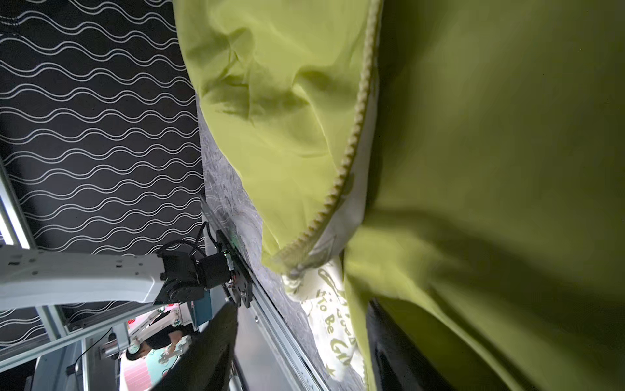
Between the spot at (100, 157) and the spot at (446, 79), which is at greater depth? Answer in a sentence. The spot at (100, 157) is the more distant one.
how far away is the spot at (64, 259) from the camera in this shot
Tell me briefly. 0.315 m, roughly.
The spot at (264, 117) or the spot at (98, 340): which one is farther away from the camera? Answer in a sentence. That would be the spot at (98, 340).
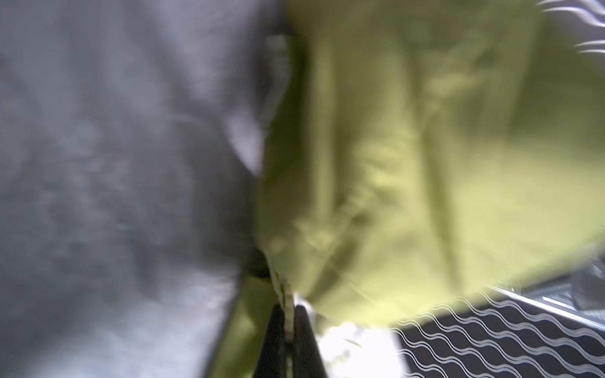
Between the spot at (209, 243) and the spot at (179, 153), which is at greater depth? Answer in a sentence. The spot at (209, 243) is the more distant one.
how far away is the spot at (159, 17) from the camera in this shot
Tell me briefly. 0.058 m, roughly.
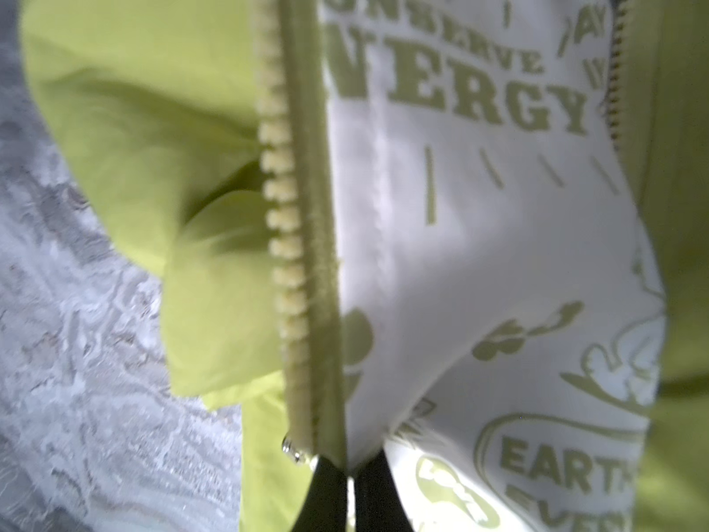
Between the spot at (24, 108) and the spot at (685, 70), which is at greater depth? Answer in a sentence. The spot at (24, 108) is the more distant one.
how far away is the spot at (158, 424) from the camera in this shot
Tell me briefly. 0.224 m, roughly.
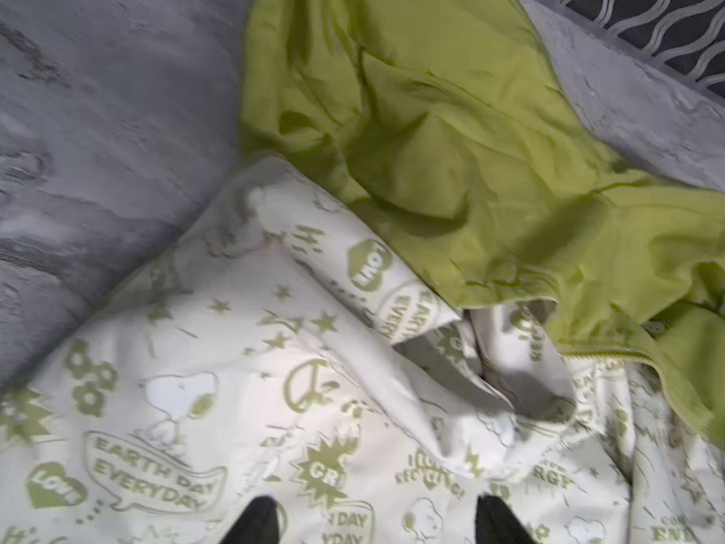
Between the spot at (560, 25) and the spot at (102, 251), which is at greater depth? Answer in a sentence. The spot at (560, 25) is the more distant one.
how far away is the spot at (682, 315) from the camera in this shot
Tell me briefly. 0.389 m, roughly.
